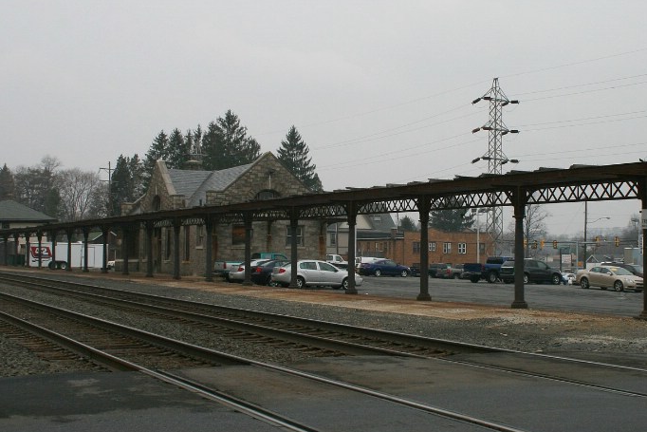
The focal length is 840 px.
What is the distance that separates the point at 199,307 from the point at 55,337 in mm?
11103

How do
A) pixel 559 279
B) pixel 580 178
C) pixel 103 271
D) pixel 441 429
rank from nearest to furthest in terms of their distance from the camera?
pixel 441 429 < pixel 580 178 < pixel 559 279 < pixel 103 271

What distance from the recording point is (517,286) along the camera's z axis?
1120 inches

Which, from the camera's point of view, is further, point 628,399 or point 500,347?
point 500,347

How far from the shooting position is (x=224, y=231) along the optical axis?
62856mm

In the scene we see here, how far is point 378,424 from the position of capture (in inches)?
324

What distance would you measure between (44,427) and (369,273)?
6535cm

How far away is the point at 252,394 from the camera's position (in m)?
10.2

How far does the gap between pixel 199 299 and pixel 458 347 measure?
66.2 feet

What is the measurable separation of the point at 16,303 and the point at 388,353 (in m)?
18.7

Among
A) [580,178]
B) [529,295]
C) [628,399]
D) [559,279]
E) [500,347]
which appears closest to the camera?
[628,399]

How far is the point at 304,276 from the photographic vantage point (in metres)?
46.0

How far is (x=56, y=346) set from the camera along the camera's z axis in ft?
53.2

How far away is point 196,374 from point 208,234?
39881 millimetres

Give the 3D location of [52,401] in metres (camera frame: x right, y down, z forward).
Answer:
(-3.07, 2.09, 9.74)

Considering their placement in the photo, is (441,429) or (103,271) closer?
(441,429)

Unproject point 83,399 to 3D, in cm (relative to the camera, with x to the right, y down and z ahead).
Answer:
(-275, 210, 987)

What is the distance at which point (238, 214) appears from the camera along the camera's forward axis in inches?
1994

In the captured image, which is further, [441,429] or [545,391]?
[545,391]

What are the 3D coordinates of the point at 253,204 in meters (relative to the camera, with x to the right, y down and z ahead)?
(-3.67, -0.60, 44.51)

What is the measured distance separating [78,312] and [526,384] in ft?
55.7

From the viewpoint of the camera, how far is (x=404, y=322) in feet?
76.3

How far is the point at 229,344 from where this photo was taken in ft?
54.6
